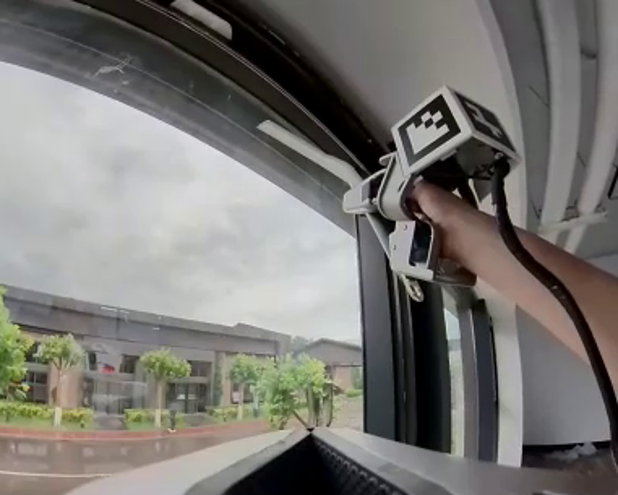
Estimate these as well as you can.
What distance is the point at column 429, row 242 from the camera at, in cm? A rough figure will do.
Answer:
21
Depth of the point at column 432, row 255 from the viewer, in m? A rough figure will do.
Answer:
0.20
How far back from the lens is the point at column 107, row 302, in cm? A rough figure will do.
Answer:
19
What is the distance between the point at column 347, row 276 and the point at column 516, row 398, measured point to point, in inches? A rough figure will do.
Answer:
106
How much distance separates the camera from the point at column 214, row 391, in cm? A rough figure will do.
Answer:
23
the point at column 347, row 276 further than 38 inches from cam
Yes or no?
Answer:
no
